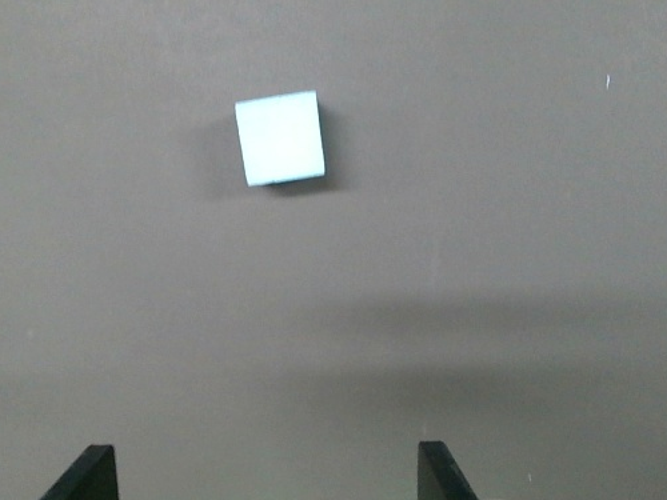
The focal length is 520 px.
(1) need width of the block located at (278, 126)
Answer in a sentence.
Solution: The breadth of the block located at (278, 126) is about 59mm.
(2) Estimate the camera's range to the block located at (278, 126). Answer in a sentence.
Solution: The block located at (278, 126) appears at a camera distance of 380mm.
